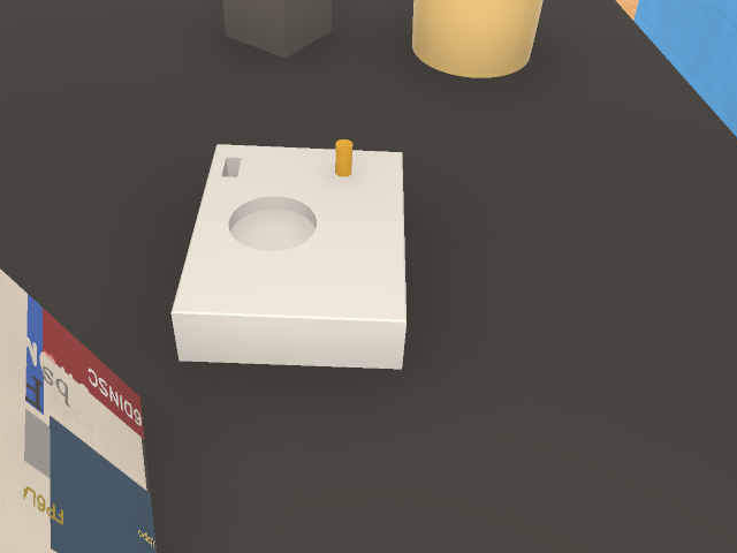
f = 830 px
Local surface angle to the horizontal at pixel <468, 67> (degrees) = 87
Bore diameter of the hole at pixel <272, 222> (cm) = 3.1
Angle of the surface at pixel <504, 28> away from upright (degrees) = 2
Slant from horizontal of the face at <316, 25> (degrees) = 90
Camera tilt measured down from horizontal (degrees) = 42
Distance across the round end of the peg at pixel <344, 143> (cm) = 0.6
